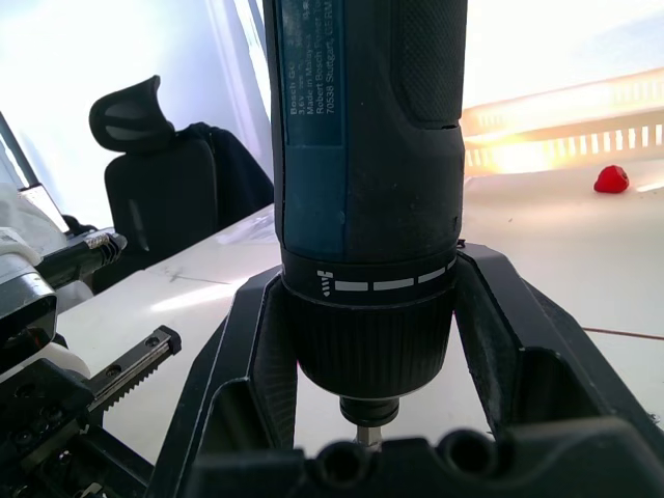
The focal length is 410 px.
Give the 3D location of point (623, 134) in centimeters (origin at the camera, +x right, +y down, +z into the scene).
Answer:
(26.1, -10.6, 36.4)

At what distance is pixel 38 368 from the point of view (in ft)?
0.473

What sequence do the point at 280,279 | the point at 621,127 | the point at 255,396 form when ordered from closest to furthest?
the point at 255,396 < the point at 280,279 < the point at 621,127

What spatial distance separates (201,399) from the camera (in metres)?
0.062

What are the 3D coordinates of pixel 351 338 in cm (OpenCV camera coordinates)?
(0.3, 1.7, 8.0)

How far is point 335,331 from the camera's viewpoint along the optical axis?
0.265ft

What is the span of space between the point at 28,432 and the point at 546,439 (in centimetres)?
15.3

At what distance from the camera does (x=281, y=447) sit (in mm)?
71

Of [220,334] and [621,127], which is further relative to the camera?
[621,127]

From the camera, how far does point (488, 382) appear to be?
0.237 ft

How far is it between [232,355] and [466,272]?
0.047 m

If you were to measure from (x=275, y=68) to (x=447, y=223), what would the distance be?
0.043m

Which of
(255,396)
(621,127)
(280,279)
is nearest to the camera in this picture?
(255,396)

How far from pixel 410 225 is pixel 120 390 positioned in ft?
0.472

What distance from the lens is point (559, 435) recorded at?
0.187 ft

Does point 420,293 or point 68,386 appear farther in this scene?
point 68,386

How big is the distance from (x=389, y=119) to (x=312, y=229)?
24 millimetres

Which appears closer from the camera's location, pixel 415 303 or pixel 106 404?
pixel 415 303

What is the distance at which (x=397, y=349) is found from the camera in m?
0.082

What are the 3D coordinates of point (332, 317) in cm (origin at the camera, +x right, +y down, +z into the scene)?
(-0.1, 1.3, 8.0)

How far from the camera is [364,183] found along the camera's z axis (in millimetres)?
71

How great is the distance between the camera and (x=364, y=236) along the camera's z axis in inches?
2.86

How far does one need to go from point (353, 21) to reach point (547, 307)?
57 mm
